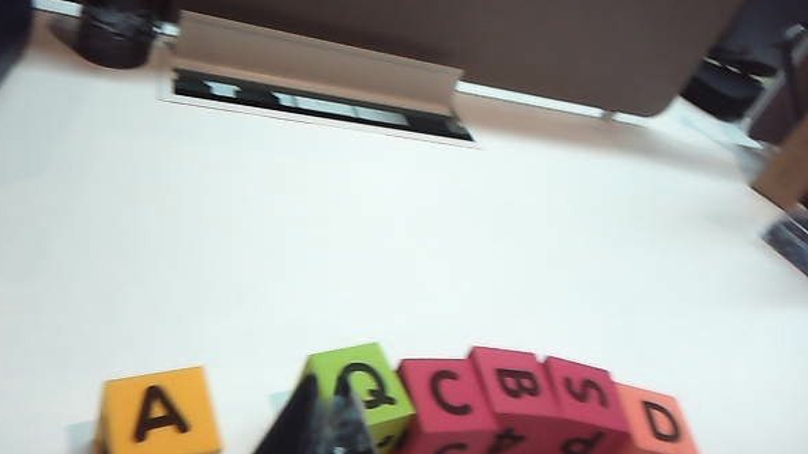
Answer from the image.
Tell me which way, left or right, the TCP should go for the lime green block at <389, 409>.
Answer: Right
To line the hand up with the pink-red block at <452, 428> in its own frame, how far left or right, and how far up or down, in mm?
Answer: Right: 47 millimeters and down: 234 millimeters
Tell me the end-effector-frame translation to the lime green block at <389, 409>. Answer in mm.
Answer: Right: 11 millimeters, down: 221 millimeters and forward: 174 millimeters
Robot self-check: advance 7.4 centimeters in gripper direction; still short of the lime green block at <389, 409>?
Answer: Yes
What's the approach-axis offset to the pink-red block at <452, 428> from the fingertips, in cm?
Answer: 17.2 centimeters
